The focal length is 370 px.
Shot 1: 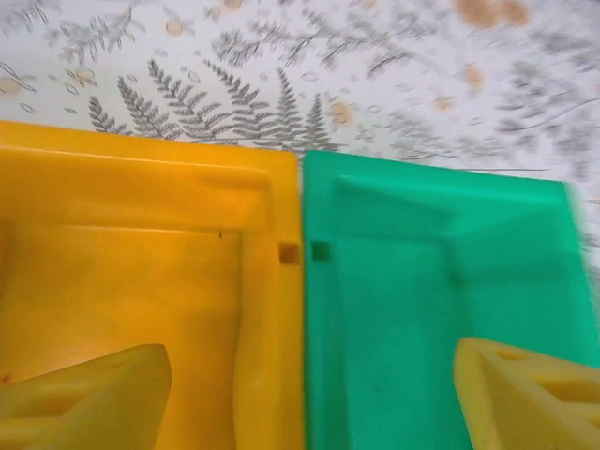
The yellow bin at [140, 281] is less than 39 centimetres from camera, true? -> Yep
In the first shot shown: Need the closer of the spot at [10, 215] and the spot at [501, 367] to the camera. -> spot at [501, 367]
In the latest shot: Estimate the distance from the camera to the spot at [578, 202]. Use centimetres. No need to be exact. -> 27
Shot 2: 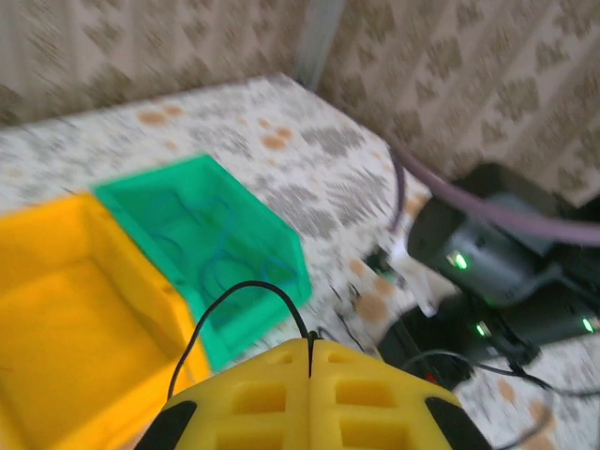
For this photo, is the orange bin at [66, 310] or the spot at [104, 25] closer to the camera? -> orange bin at [66, 310]
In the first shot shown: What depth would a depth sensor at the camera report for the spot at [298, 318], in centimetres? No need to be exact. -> 11
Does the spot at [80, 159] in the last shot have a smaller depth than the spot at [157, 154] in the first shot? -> Nope
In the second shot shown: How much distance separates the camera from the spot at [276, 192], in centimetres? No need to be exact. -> 50
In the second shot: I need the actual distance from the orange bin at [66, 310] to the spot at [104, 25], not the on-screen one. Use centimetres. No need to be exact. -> 36
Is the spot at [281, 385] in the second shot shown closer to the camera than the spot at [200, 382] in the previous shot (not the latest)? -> Yep
